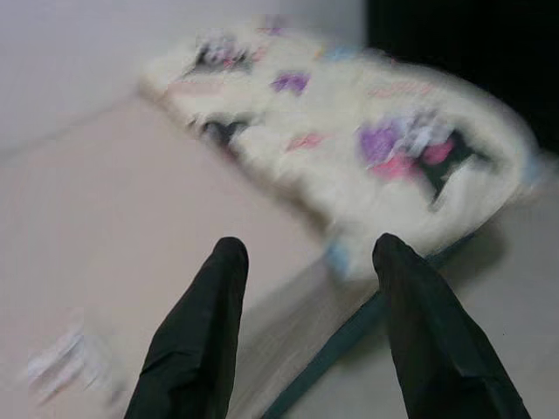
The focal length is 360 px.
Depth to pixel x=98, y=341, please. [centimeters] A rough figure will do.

Around 54cm.

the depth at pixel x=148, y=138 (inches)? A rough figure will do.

Around 34in.

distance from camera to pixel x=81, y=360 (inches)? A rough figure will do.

Around 21in.

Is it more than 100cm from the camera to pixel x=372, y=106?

No.

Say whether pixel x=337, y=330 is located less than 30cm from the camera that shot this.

No.

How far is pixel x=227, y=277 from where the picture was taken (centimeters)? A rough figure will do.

Around 8cm.

